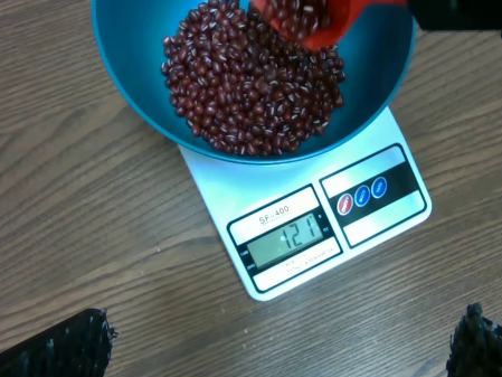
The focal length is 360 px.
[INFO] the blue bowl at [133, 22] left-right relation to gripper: left
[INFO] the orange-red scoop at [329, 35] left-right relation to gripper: right
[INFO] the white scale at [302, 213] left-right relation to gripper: right
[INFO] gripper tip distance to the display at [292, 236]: 16 cm
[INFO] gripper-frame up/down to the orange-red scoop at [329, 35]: 7 cm up
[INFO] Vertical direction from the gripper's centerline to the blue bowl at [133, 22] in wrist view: up
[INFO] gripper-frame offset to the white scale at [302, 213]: 1 cm right, 5 cm down, 16 cm forward
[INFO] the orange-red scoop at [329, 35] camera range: 17 cm
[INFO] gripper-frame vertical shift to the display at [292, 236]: 6 cm down
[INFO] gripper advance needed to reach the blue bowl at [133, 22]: 16 cm
